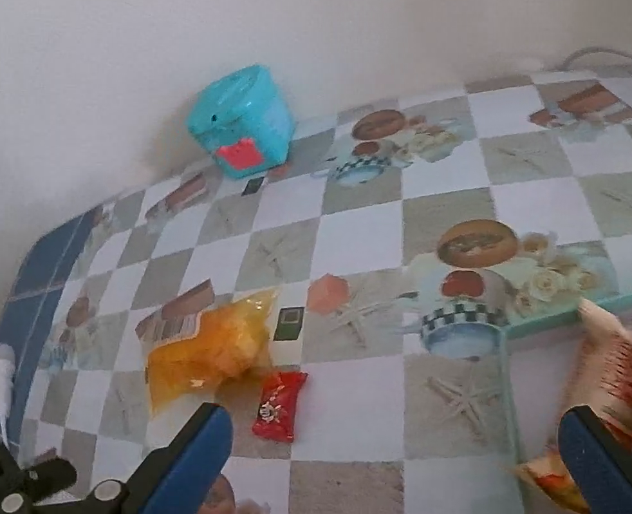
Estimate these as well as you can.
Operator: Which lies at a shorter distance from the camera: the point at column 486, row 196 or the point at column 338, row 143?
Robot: The point at column 486, row 196.
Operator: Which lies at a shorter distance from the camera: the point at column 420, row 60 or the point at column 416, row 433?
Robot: The point at column 416, row 433.
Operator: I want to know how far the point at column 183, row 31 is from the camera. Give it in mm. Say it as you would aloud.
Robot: Three hundred fifty millimetres.
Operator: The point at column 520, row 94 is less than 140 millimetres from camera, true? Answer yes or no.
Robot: No.
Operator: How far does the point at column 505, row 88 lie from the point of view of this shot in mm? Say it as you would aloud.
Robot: Three hundred seventeen millimetres.
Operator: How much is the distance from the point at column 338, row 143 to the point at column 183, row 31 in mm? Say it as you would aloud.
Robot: Two hundred ten millimetres.
